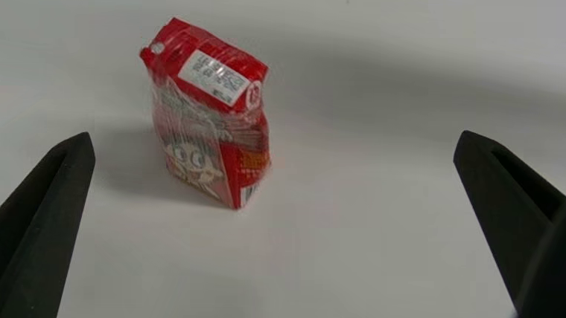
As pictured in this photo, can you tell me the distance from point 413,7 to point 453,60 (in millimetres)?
52

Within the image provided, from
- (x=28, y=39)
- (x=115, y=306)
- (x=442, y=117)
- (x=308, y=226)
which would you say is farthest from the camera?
(x=28, y=39)

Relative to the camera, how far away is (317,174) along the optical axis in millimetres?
259

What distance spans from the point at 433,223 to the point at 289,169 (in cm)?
7.7

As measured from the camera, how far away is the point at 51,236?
88 mm

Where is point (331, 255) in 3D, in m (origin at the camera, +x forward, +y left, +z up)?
(0.234, -0.023, -0.047)

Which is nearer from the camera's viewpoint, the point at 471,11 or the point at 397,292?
the point at 397,292

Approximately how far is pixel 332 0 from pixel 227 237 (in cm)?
18.6

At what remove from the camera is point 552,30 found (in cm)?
32.1

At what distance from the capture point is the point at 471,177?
11.9 centimetres

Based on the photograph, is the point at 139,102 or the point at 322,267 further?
the point at 139,102

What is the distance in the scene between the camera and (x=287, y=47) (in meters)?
0.309

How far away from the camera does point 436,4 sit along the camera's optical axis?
13.11 inches

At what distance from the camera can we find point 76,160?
105mm

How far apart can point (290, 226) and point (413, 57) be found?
140mm

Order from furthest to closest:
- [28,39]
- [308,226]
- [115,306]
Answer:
[28,39] → [308,226] → [115,306]

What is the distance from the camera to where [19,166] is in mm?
254

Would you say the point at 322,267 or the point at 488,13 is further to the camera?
the point at 488,13

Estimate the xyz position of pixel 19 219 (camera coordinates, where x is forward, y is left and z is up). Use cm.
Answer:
(8.6, 5.0, -1.1)

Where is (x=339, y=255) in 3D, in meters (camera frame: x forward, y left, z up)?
(0.234, -0.027, -0.047)

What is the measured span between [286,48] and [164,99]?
0.435 feet

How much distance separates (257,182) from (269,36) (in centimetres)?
11.8

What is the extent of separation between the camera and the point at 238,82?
0.584 feet
